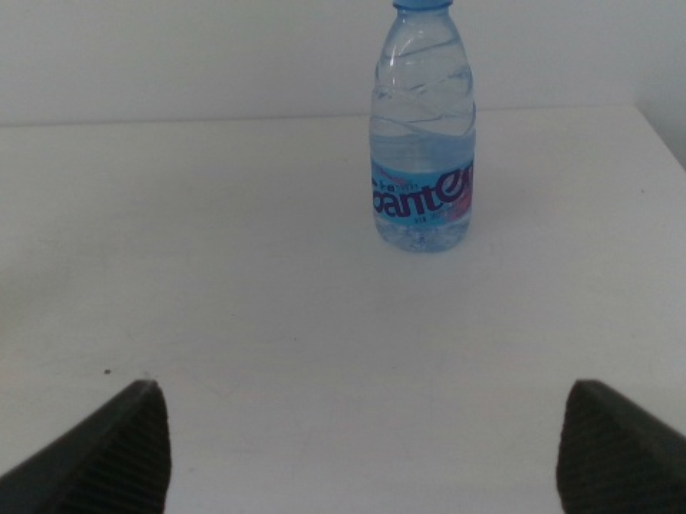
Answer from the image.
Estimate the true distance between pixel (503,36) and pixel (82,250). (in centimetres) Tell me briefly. Around 38.6 centimetres.
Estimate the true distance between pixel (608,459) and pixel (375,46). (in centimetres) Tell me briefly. Around 52.3 centimetres.
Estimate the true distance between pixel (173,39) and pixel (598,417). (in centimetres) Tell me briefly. Around 56.5 centimetres.
